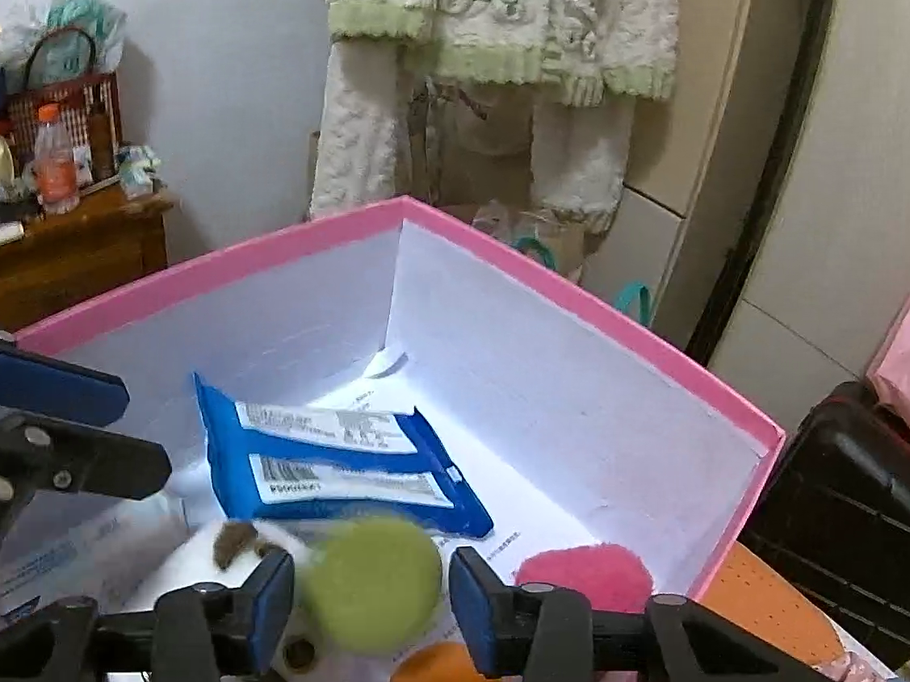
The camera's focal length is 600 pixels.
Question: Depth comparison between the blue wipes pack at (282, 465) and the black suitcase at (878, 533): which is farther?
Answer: The black suitcase

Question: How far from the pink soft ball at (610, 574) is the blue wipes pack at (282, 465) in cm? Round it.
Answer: 13 cm

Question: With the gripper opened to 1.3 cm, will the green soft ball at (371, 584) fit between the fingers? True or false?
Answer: False

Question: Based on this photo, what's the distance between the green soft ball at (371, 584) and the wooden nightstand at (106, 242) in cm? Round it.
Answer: 89 cm

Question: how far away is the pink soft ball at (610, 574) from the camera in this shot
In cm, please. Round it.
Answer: 21 cm

